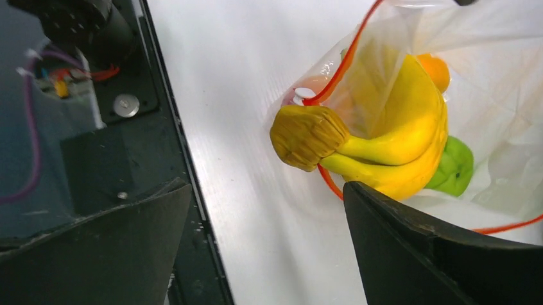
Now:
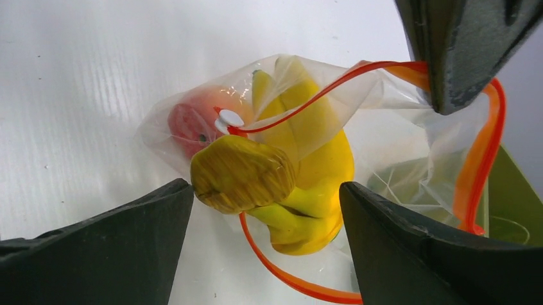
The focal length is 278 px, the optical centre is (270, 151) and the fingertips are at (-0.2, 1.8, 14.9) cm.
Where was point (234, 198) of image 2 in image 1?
[302, 155]
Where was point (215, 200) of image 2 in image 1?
[292, 160]
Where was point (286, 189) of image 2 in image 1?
[336, 138]
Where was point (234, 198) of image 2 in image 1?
[302, 154]
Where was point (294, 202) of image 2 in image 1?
[355, 151]
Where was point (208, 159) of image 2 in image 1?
[276, 128]
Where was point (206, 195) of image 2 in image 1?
[285, 157]
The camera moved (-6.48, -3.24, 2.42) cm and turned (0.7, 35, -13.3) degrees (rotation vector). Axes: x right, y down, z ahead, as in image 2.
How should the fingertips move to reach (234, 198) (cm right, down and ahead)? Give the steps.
Same point in image 1: (302, 155)
Lens distortion: small
Corrected for the turn = (302, 155) rotated by (-0.7, -35, 13.3) degrees = (119, 145)
Disparity in x = 119 - 234 = -115 px
Pixels from centre = 119 - 270 = -151 px
Depth = (focal length · move right - pixels from centre · move ahead) / disparity = (278 · (-6.48) - (-151) · 2.42) / (-115) = (-1801.44 - (-365.42)) / (-115) = -1436.02 / (-115) = 12.5 cm
Right of the camera = (x - centre x) · depth / focal length = (234 - 270) · 12.5 / 278 = -1.6 cm
Down from the camera = (y - centre y) · depth / focal length = (198 - 151) · 12.5 / 278 = 2.1 cm
From the fingertips = (right, down, depth) - fingertips = (-1.6, 2.1, 12.5) - (-0.2, 1.8, 14.9) = (-1.4, 0.3, -2.4) cm
Between the fingers? maybe
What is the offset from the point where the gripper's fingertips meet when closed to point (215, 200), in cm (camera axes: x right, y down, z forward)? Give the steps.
Same point in image 1: (292, 160)
Lens distortion: small
Corrected for the turn = (292, 160) rotated by (-0.7, -35, 13.3) degrees = (104, 148)
Disparity in x = 104 - 215 = -111 px
Pixels from centre = 104 - 270 = -166 px
Depth = (focal length · move right - pixels from centre · move ahead) / disparity = (278 · (-6.48) - (-166) · 2.42) / (-111) = (-1801.44 - (-401.72)) / (-111) = -1399.72 / (-111) = 12.6 cm
Right of the camera = (x - centre x) · depth / focal length = (215 - 270) · 12.6 / 278 = -2.5 cm
Down from the camera = (y - centre y) · depth / focal length = (200 - 151) · 12.6 / 278 = 2.2 cm
From the fingertips = (right, down, depth) - fingertips = (-2.5, 2.2, 12.6) - (-0.2, 1.8, 14.9) = (-2.3, 0.4, -2.3) cm
Between the fingers? maybe
